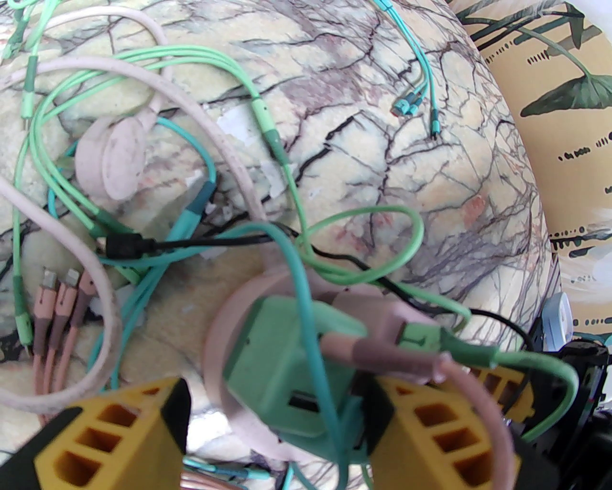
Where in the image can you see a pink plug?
[367,311]

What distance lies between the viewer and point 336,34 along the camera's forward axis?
0.736 feet

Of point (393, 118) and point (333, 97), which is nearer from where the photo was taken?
point (333, 97)

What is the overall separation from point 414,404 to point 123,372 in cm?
12.4

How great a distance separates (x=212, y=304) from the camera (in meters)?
0.150

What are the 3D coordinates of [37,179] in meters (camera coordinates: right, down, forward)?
(-0.118, -0.028, 0.119)

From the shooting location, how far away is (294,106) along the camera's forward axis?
7.50 inches

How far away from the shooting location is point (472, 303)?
0.250m

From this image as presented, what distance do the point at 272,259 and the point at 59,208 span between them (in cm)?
11.2

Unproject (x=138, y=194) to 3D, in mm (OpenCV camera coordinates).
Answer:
(-67, -20, 142)

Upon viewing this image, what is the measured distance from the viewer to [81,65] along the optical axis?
12.6cm

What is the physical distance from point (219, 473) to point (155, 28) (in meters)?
0.258

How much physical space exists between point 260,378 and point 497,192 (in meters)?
0.359

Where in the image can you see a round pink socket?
(217,354)

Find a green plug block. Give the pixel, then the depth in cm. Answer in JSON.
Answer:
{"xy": [286, 363], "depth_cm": 9.1}

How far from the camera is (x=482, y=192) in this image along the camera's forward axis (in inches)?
11.34

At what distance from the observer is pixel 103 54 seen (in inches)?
5.48

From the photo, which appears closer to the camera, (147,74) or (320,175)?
(147,74)

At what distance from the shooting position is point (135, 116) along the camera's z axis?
0.143 m
